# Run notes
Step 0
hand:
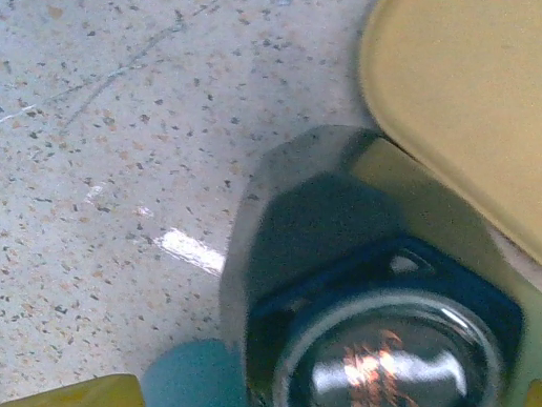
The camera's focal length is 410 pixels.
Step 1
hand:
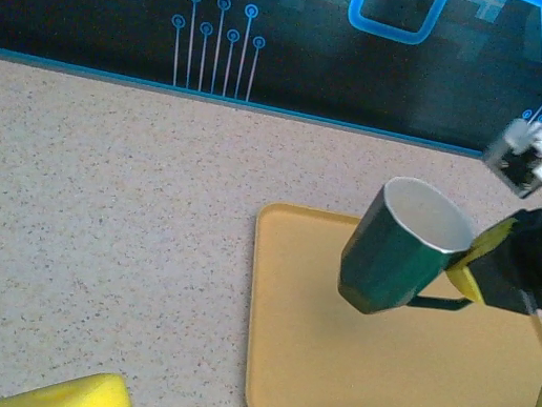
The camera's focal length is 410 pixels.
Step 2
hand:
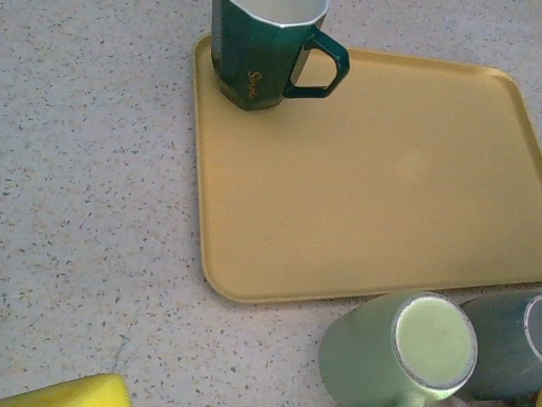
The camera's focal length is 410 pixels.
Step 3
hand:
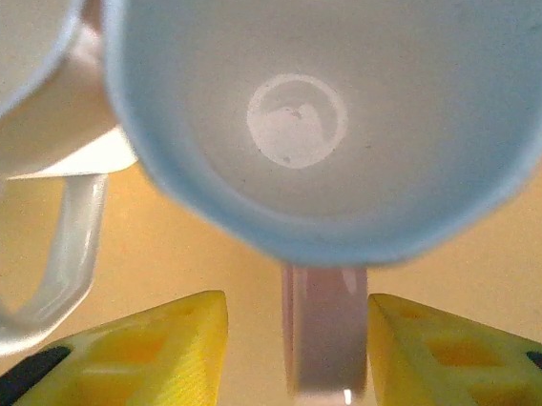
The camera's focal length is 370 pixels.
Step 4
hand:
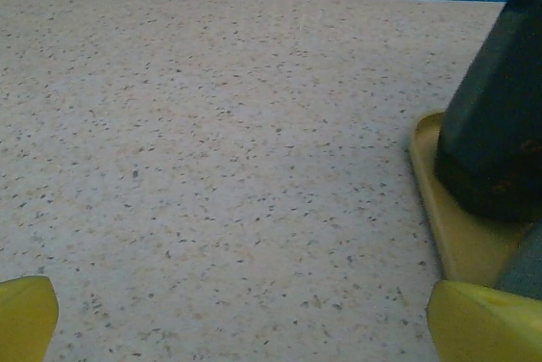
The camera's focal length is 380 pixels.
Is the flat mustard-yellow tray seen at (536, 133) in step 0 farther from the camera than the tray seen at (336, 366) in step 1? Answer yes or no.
no

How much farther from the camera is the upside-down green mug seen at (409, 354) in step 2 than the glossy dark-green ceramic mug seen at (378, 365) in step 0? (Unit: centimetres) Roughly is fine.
15

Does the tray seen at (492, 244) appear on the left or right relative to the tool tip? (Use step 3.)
right

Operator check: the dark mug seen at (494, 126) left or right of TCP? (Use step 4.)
right

